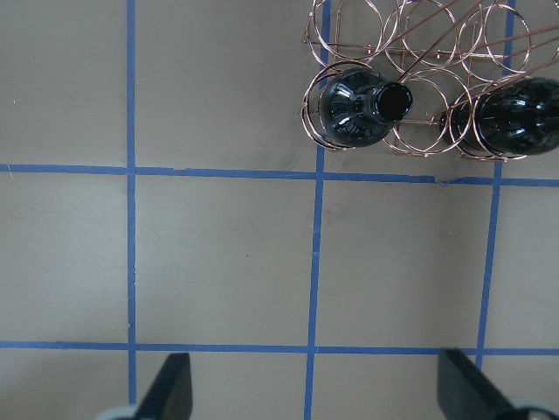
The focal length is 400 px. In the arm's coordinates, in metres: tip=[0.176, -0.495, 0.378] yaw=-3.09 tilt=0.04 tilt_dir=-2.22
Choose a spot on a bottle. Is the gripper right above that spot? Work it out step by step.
Bottle: at (346, 104)
Going straight down, the gripper lands at: (284, 235)
Gap right in the picture: about 0.050 m
Gap up in the picture: about 0.137 m
Picture right, in the arm's axes = (cos(yaw), sin(yaw)) = (cos(-3.09), sin(-3.09)) = (-0.999, -0.052)
Picture up, in the arm's axes = (-sin(yaw), cos(yaw)) = (0.052, -0.999)
Move = gap right * picture right + gap up * picture up = 0.050 * (-0.999, -0.052) + 0.137 * (0.052, -0.999) = (-0.043, -0.139) m
New position = tip + move = (0.176, -0.495) + (-0.043, -0.139) = (0.133, -0.634) m
Length of the move = sqrt((-0.043)^2 + (-0.139)^2) = 0.145 m
Lined up (within 0.02 m)? 0.145 >= 0.02, so no
